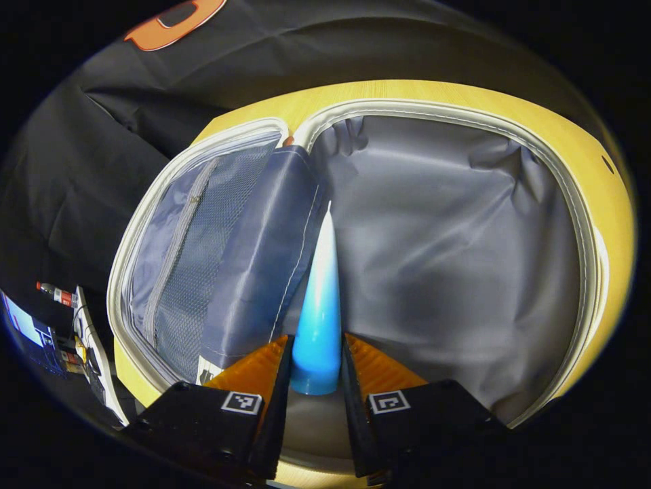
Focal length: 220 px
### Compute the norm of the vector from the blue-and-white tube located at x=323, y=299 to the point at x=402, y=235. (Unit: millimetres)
My estimate is 78 millimetres.

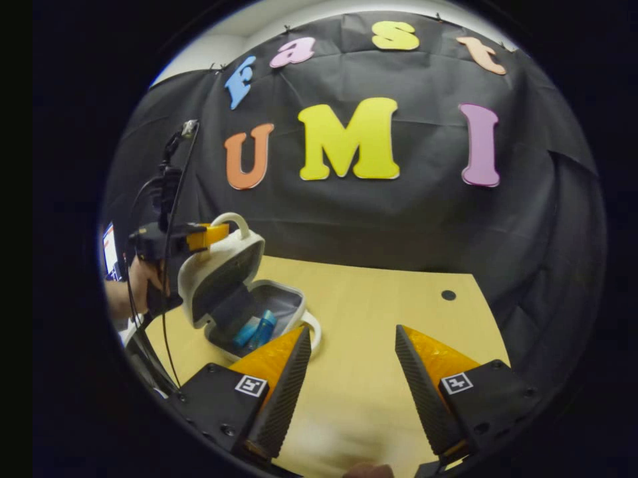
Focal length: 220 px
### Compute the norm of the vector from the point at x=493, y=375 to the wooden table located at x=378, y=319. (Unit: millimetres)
My estimate is 546 millimetres.

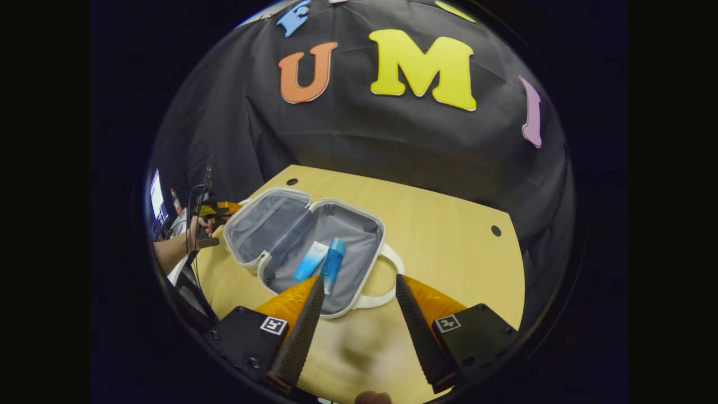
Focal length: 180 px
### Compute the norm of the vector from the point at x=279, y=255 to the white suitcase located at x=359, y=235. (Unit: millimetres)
My estimate is 201 millimetres.

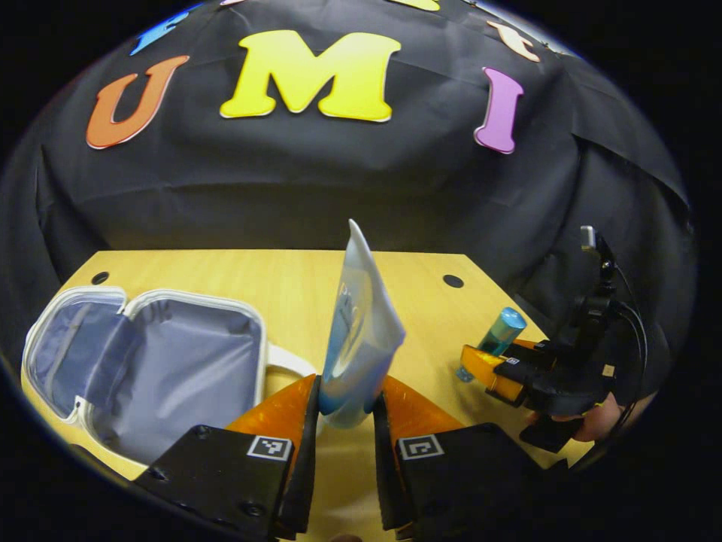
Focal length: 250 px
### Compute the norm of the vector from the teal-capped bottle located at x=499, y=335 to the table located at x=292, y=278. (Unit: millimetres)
My estimate is 360 millimetres.

